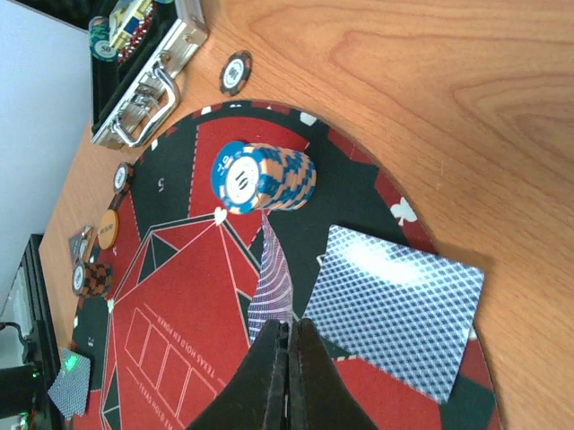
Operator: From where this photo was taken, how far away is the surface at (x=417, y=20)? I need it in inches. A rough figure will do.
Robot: ~8 inches
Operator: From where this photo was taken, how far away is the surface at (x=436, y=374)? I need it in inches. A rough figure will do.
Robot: ~6 inches
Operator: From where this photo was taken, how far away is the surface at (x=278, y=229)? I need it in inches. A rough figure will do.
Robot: ~9 inches
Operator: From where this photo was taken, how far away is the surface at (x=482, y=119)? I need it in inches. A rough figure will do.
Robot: ~6 inches
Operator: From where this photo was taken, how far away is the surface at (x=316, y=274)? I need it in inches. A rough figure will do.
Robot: ~8 inches
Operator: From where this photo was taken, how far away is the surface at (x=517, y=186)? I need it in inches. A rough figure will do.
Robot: ~6 inches
